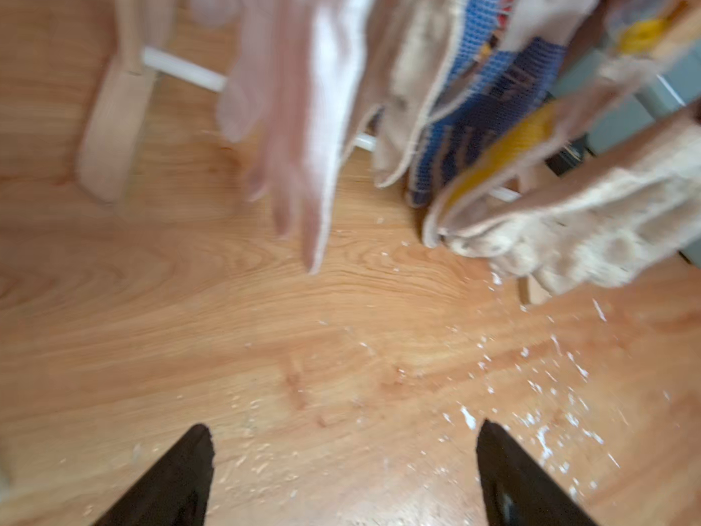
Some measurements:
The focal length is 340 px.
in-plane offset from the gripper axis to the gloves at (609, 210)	Right 18.0 cm; up 0.7 cm.
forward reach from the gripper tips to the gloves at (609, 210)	15.1 cm.
